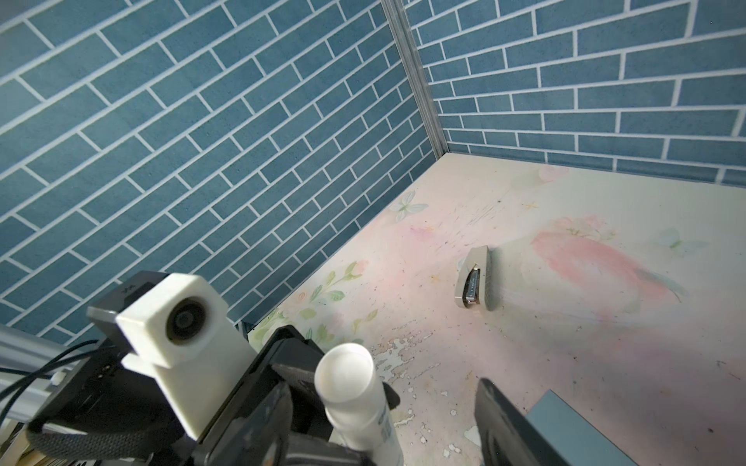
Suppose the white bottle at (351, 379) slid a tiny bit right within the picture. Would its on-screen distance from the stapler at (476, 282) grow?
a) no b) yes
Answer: a)
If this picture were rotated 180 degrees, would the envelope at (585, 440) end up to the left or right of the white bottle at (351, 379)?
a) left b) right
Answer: a)
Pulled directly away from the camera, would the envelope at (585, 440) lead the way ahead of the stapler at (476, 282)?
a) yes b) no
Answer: b)
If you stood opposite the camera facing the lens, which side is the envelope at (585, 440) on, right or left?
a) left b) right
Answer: a)
